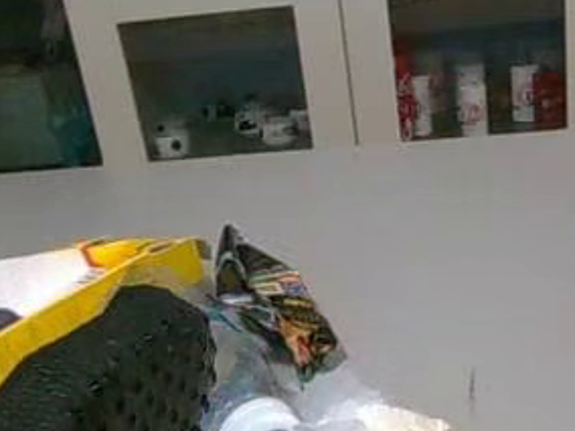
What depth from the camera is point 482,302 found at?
1.344 ft

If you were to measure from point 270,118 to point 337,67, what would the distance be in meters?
0.133

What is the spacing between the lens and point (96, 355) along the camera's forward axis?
81 mm

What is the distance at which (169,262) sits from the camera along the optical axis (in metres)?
0.428

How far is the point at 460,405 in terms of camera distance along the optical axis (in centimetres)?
32.4

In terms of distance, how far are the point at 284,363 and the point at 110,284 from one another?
10.2cm

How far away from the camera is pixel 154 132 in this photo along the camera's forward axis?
4.031 feet

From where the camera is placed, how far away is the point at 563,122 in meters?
1.135

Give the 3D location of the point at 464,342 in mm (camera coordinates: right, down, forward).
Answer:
(82, 59, 371)

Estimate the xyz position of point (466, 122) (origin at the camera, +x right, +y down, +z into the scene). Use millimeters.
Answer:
(259, -136, 1174)

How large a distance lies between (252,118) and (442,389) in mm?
905

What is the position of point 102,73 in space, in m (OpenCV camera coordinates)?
(-0.247, -0.191, 1.179)

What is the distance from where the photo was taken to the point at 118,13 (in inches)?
45.13

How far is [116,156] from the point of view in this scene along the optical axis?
122.1cm

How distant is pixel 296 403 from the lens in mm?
285

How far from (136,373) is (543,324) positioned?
325 mm

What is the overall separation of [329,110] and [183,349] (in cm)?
107.9
